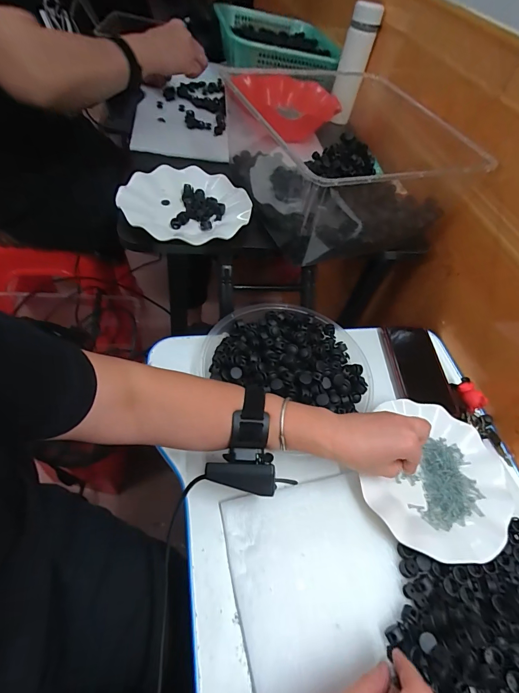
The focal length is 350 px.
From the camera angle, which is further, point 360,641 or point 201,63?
point 201,63

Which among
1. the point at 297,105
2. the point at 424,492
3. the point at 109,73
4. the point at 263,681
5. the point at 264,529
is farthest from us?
the point at 297,105

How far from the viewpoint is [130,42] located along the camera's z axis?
0.616 meters

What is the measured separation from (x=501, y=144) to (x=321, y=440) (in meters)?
0.498

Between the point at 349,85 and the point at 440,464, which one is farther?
the point at 349,85

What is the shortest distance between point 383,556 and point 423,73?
1.014 m

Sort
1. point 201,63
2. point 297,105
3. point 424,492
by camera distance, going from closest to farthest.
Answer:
point 424,492
point 201,63
point 297,105

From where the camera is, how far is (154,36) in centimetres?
59.7

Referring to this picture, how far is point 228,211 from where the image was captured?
1.775ft

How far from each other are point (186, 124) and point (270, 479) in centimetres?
69.9

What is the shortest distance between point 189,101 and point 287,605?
93.6cm

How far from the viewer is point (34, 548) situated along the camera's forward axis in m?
0.363

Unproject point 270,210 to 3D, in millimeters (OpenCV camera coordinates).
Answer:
(17, -211, 539)

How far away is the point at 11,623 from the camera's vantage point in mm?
334

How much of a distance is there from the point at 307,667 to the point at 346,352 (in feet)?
1.183

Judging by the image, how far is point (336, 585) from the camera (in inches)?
13.84

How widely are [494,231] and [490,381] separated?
0.222 m

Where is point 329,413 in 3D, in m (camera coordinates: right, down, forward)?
(0.073, 0.070, 0.365)

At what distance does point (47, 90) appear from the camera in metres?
0.505

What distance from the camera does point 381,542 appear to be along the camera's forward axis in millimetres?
381

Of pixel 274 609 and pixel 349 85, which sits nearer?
pixel 274 609

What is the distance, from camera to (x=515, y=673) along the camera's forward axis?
0.317 m

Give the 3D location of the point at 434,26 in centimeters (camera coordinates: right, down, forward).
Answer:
(33.5, -61.0, 66.3)
